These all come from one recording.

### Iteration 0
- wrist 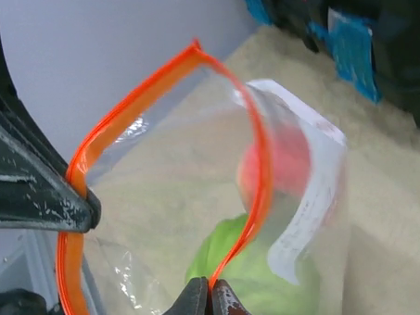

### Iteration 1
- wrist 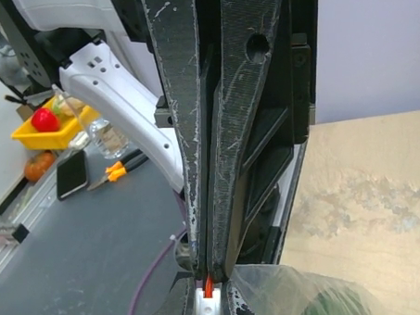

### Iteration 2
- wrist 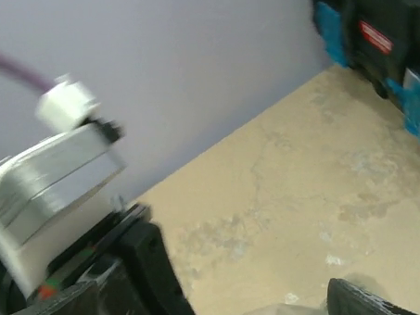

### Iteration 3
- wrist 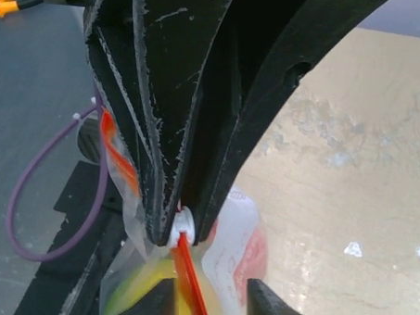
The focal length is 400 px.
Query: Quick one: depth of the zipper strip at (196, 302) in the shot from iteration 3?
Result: 14.2 cm
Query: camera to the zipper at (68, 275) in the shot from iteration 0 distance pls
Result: 19.6 cm
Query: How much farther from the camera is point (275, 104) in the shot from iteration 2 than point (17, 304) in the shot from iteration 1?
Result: 9.8 cm
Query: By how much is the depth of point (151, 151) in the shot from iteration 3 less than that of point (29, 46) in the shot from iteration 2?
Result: 44.7 cm
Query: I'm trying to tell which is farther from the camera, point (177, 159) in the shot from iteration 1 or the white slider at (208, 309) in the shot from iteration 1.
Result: Point (177, 159) in the shot from iteration 1
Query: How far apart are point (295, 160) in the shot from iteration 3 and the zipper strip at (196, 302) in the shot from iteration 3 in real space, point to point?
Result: 34.1 cm
